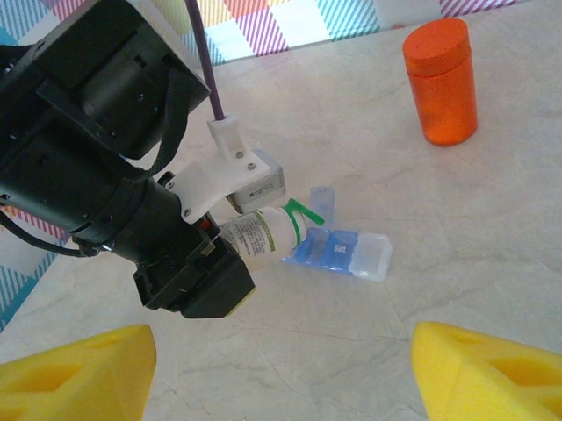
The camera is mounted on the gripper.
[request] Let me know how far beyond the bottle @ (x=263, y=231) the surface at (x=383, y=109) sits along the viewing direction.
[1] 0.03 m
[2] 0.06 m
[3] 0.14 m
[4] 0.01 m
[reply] [3]
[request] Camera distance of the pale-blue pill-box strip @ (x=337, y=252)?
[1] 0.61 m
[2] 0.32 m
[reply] [2]
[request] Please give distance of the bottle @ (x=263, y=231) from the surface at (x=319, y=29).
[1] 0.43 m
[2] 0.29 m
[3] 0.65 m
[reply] [1]
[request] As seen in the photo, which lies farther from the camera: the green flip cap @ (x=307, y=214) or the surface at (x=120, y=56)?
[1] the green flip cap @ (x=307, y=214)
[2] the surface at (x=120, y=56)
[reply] [1]
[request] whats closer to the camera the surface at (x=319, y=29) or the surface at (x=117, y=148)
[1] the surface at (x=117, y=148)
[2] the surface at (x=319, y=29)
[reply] [1]
